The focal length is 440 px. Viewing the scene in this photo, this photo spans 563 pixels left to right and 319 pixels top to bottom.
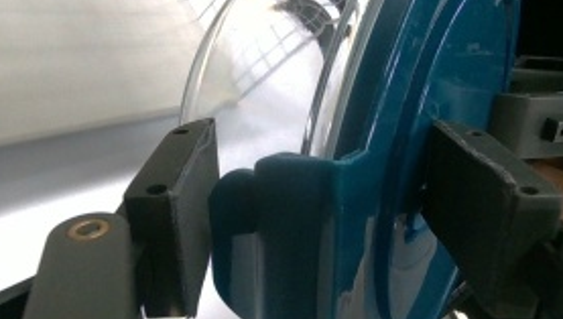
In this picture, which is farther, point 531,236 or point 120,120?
point 120,120

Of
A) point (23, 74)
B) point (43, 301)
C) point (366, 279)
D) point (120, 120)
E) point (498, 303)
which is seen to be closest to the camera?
point (43, 301)

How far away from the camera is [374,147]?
92 mm

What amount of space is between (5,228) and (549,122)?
310 millimetres

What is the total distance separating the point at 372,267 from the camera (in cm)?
10.5

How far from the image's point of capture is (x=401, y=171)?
0.10 meters

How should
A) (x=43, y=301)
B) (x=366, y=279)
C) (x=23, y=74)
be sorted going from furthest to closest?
(x=23, y=74), (x=366, y=279), (x=43, y=301)

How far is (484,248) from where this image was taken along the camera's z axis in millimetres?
84

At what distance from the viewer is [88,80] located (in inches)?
13.81

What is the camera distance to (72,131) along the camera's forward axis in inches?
12.93

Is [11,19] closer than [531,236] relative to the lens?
No

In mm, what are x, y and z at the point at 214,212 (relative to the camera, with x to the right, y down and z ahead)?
(-15, 12, 101)

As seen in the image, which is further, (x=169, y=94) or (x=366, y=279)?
(x=169, y=94)

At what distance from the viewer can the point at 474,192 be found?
0.291ft

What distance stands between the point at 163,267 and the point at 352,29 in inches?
2.44

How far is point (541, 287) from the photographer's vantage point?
0.07 meters

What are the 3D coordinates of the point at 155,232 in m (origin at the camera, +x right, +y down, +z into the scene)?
(-0.022, 0.013, 0.079)

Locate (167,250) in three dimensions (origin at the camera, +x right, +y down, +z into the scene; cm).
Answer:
(-2.0, 1.6, 8.0)

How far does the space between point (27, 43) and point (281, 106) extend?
0.29 meters

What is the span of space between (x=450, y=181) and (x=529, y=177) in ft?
0.07

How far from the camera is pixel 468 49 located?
0.15 metres

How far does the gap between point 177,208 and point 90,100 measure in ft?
0.98
